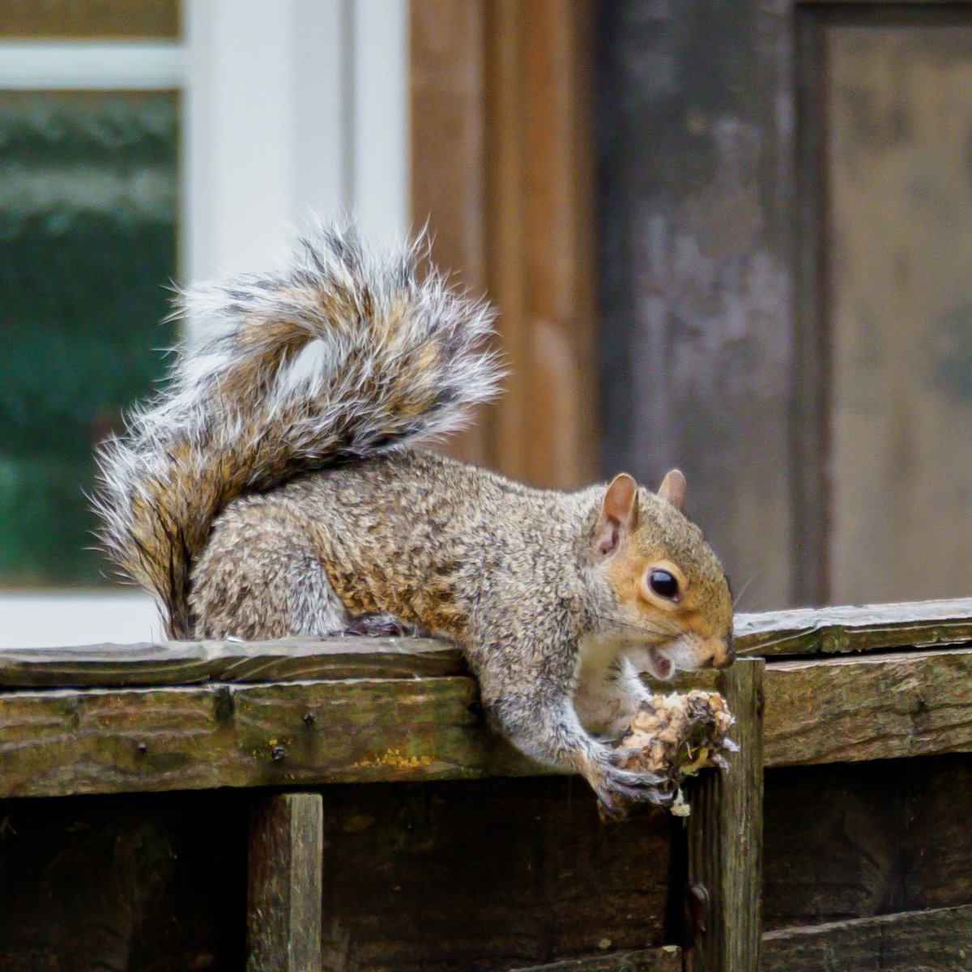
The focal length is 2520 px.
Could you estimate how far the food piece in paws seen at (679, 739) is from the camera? Looks like 93.7 cm.
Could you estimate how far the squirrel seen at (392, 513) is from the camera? Looks like 110.5 cm.
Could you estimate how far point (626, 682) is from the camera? Looks like 105.7 cm.
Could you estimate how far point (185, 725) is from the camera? Looks like 86.4 cm.
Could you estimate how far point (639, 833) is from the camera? Looks like 98.4 cm.
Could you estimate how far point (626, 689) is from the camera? Looks like 105.4 cm.
